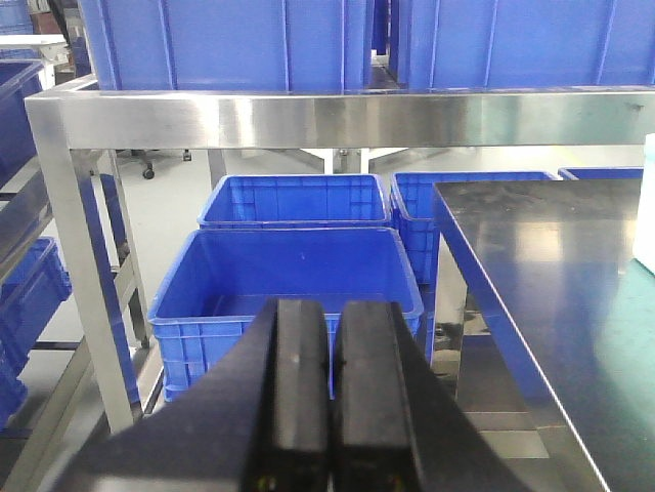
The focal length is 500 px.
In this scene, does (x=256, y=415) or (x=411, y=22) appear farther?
(x=411, y=22)

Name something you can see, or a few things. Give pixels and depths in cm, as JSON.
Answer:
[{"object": "rack post", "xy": [82, 267], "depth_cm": 61.8}]

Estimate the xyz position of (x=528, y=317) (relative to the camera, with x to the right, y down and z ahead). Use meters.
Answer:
(0.146, 0.065, 0.353)

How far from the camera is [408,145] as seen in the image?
0.56 metres

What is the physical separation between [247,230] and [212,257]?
9.2 cm

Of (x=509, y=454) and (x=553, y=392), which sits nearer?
(x=553, y=392)

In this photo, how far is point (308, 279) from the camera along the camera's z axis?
1056mm

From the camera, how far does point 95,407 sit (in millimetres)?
1267

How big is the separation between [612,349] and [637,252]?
5.34 inches

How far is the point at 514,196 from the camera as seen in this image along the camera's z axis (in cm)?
55.4

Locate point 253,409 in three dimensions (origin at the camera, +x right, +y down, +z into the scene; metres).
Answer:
(-0.009, 0.027, 0.074)

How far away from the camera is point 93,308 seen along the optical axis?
2.109 ft

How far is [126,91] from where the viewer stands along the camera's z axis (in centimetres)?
58.0

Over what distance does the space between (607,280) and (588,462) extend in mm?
189

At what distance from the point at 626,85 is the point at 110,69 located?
0.58 metres

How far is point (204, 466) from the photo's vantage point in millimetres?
60

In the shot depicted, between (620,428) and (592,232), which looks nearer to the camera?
(620,428)

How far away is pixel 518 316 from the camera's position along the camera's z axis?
1.161 feet
